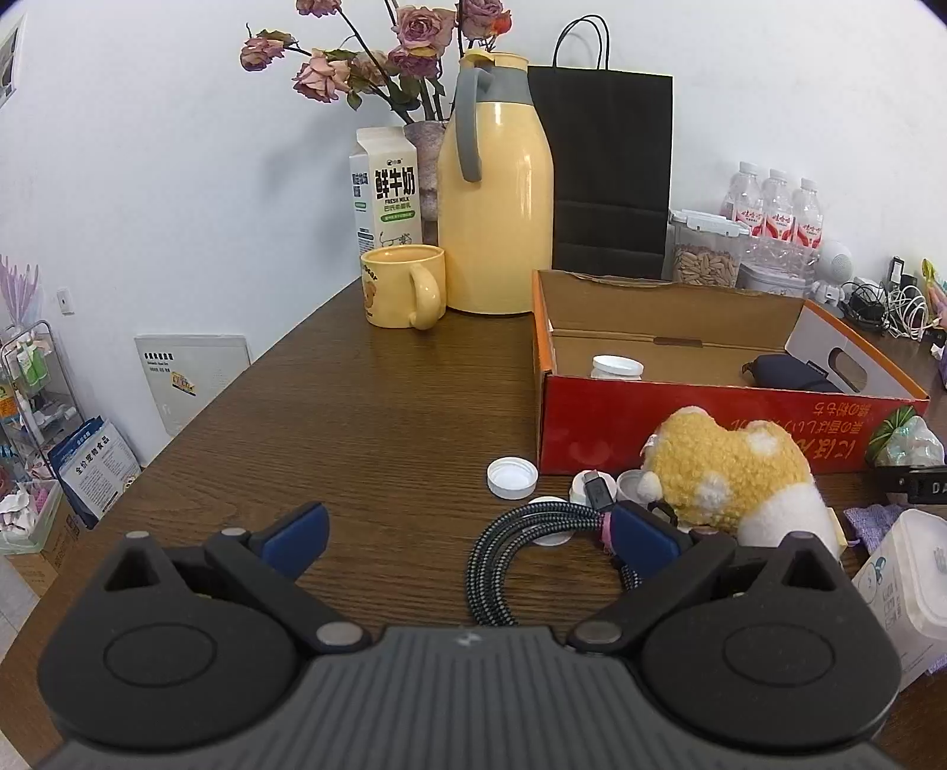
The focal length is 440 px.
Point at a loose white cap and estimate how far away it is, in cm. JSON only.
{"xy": [512, 475], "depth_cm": 25.9}
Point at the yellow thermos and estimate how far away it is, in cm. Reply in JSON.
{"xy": [497, 208], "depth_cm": 44.8}
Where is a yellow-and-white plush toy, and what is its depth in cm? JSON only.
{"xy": [733, 480], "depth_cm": 18.8}
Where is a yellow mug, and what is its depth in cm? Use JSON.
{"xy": [402, 292], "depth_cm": 45.6}
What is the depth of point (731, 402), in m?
0.222
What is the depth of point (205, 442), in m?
0.304
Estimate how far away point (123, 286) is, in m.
0.882
